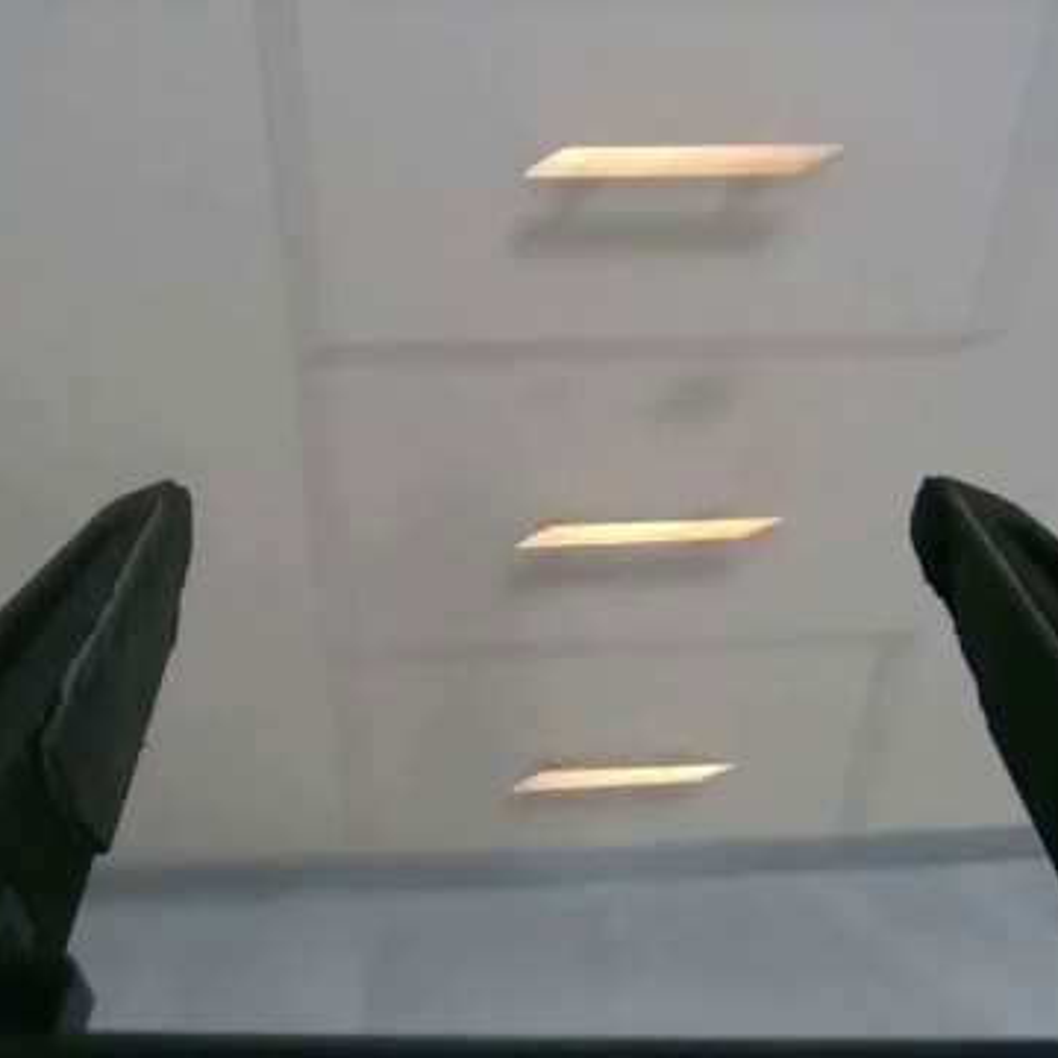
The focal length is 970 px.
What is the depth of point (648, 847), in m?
0.877
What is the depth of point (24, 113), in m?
0.489
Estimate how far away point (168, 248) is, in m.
0.533
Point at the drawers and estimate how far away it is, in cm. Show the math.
Location: (683, 163)
Opposite edges: (304, 177), (1003, 177)
Size in pixels = 1003 - 304 = 699 px
Physical size ~ 39.3 cm
Depth = focal length * physical size / size in pixels = 970 * 39.3 / 699 = 54.5 cm
